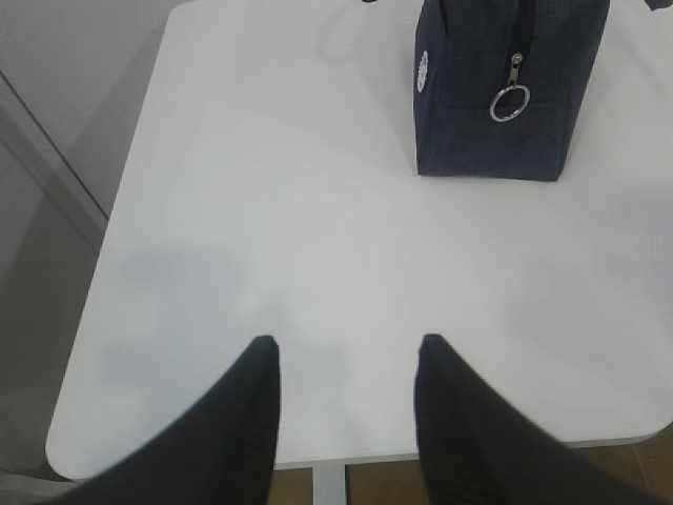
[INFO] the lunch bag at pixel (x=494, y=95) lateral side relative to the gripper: right
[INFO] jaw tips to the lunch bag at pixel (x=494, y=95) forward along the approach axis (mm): 297
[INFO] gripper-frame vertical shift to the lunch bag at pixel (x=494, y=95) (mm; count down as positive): -35
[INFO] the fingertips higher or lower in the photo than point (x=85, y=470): higher
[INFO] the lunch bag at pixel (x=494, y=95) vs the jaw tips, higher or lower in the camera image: higher
